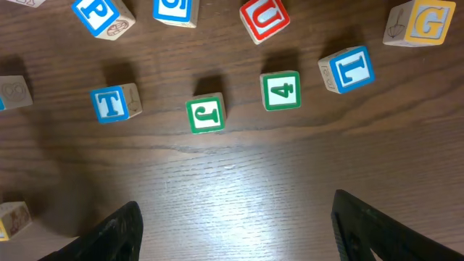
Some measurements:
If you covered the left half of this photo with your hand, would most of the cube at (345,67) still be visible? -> yes
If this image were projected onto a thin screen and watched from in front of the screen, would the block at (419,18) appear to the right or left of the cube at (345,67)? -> right
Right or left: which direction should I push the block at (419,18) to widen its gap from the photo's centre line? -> right
